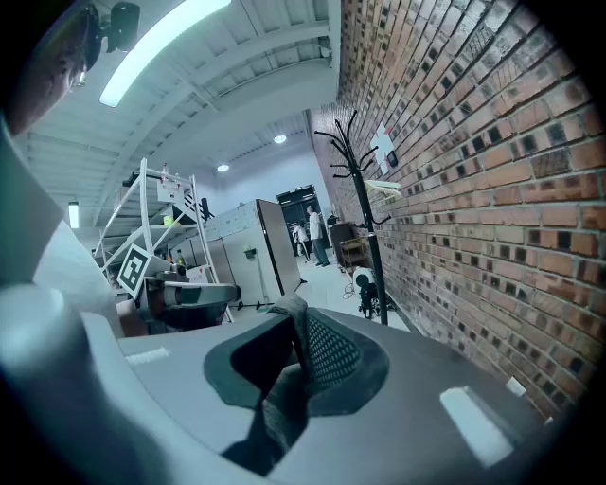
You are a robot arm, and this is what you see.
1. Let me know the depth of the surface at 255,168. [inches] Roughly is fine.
235 inches, roughly.
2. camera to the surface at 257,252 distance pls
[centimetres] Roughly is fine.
229 centimetres.
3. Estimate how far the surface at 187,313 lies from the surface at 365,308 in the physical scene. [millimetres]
Looks like 1737 millimetres.
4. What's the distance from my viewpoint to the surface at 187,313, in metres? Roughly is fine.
The surface at 187,313 sits about 0.16 metres away.
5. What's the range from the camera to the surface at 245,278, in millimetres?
2401 millimetres, roughly.
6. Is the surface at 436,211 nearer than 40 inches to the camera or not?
Yep
